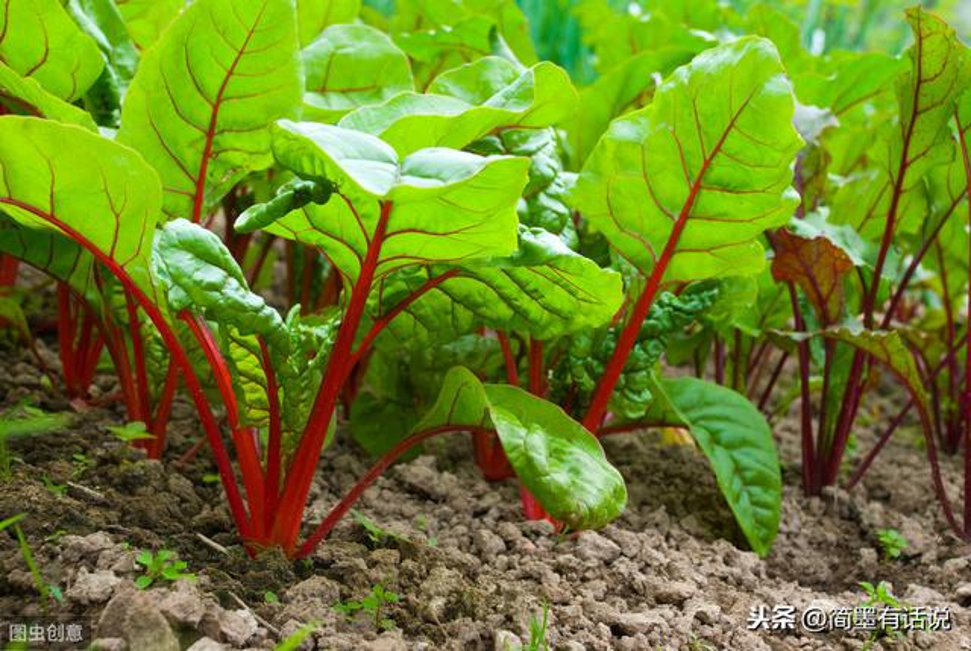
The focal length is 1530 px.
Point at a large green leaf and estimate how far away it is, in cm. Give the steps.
Location: (401, 187)
Endpoints: (279, 163), (513, 217)
Size in the image = sqrt((513 - 279)^2 + (217 - 163)^2) = 240 px
Real size: about 10.8 cm
Depth = focal length * real size / size in the image = 1530 * 10.8 / 240 = 68.8 cm
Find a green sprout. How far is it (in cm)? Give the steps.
Location: (372, 607)
Endpoints: (334, 606), (395, 603)
Size in the image = sqrt((395 - 334)^2 + (606 - 603)^2) = 61 px
Real size: about 3.0 cm
Depth = focal length * real size / size in the image = 1530 * 3.0 / 61 = 75.2 cm
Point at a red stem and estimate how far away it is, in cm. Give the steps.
Location: (328, 396)
Endpoints: (285, 551), (389, 202)
Size in the image = sqrt((389 - 285)^2 + (551 - 202)^2) = 364 px
Real size: about 18.5 cm
Depth = focal length * real size / size in the image = 1530 * 18.5 / 364 = 77.8 cm
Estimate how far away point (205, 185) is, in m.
0.838
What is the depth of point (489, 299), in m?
0.818
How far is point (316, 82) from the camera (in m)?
0.924
